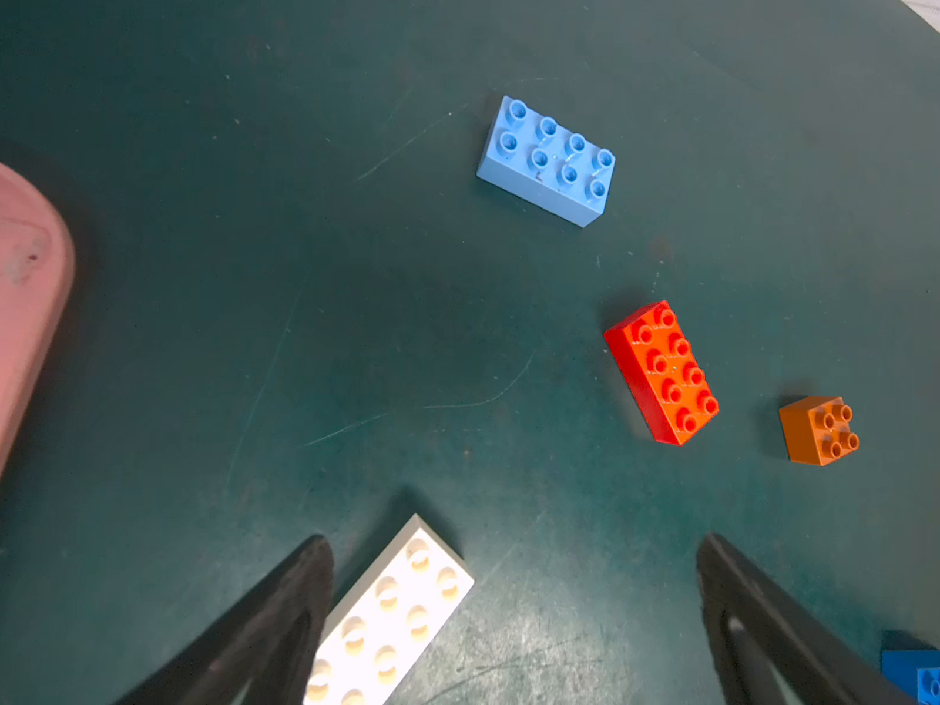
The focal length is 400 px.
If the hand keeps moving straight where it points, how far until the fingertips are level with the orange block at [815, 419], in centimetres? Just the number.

12.2

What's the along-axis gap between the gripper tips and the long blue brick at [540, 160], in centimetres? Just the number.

14.0

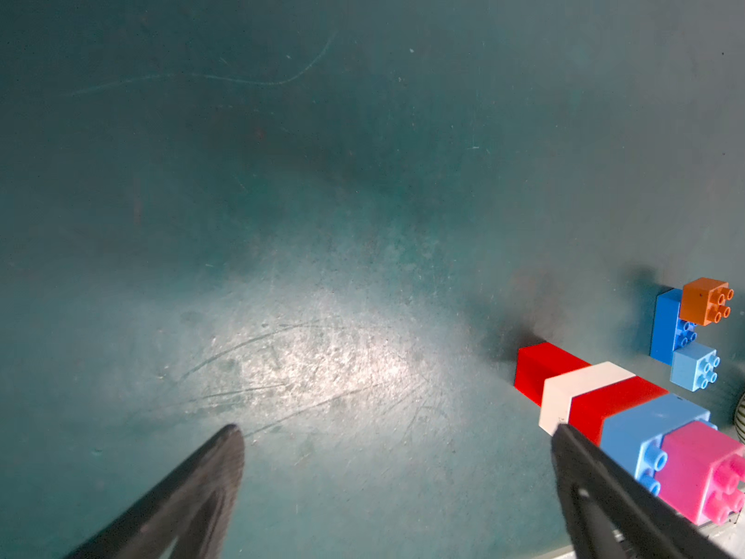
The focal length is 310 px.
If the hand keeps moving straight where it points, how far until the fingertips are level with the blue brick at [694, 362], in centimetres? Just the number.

15.5

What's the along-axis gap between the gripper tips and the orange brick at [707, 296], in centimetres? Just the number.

16.6

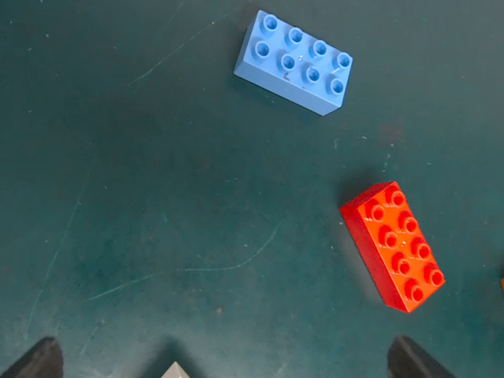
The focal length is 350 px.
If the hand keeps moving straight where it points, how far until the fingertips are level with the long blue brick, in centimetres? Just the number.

13.9

